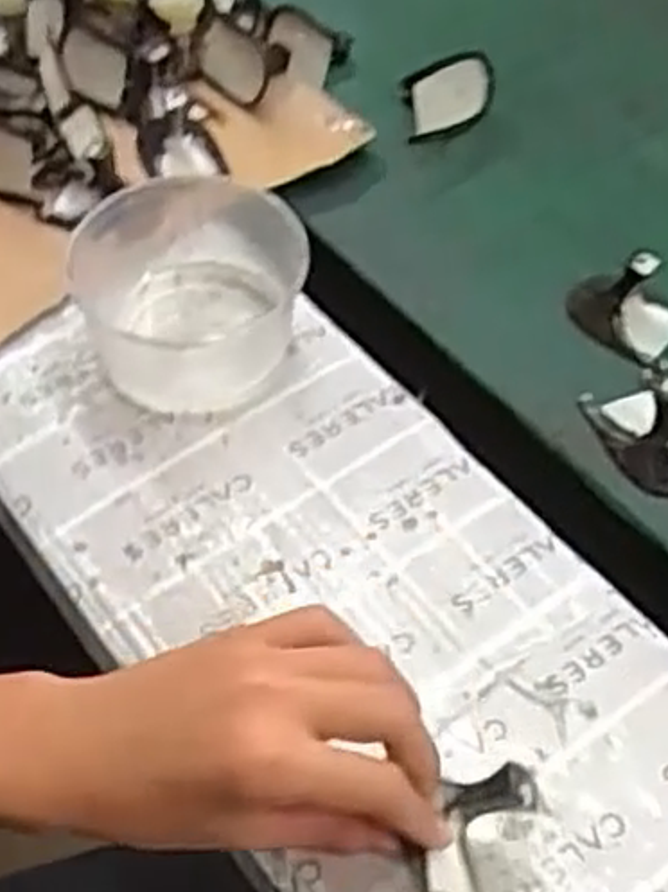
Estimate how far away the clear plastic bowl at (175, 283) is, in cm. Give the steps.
Edges: (67, 272), (309, 272)
Real span ≈ 12.4 cm
Span in the image = 309 - 67 = 242 px
Focal length ≈ 1220 px
Depth = focal length · real span / span in the image = 1220 · 12.4 / 242 = 62.5 cm
